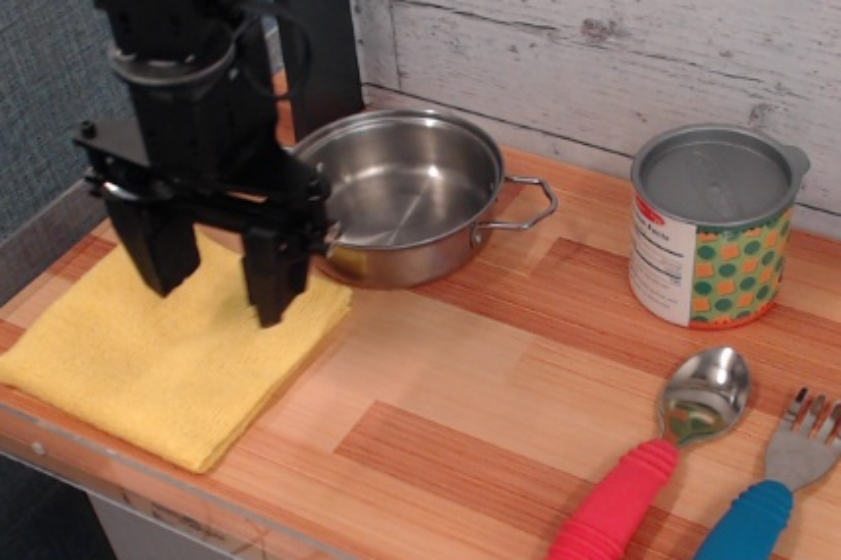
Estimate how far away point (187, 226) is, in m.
0.478
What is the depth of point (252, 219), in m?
0.434
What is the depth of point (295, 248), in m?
0.443
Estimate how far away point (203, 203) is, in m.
0.440
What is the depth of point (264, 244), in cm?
42.9
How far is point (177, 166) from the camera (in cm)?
42.1
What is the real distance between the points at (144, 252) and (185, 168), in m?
0.053
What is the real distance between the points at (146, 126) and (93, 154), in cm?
4.5
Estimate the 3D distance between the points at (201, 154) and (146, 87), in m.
0.033
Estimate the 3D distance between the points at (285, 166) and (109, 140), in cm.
6.8
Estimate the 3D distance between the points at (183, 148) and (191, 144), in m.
0.005
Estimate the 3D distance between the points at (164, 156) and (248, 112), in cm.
3.4
